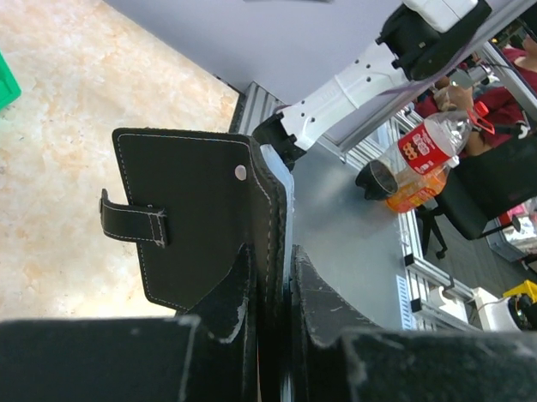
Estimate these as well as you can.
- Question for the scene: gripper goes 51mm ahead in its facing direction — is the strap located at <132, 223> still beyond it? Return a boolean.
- False
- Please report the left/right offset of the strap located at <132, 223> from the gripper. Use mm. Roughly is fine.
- Just about 77mm left.
